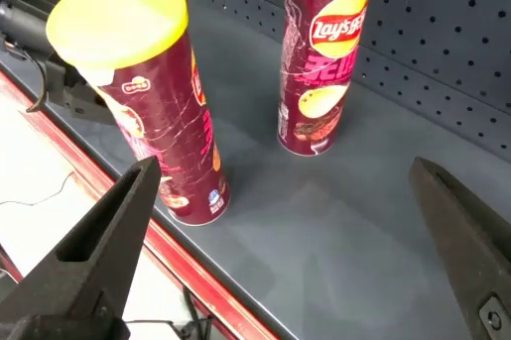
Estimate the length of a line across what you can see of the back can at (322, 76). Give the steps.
True span ~ 5.7 cm
Opposite edges: (282, 75), (350, 78)
Apparent span = sqrt((350 - 282)**2 + (78 - 75)**2) = 68 px
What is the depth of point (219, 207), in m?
0.312
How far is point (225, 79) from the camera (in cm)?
42.9
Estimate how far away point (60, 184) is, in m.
1.397
